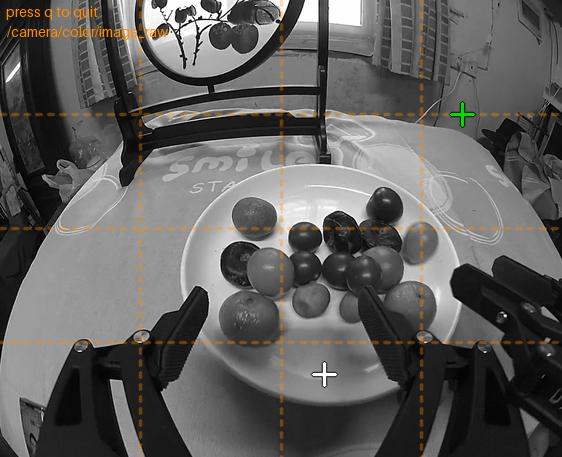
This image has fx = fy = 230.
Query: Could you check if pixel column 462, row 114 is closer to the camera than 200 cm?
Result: yes
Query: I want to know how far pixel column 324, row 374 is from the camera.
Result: 14 cm
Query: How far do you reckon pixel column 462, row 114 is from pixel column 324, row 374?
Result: 126 cm
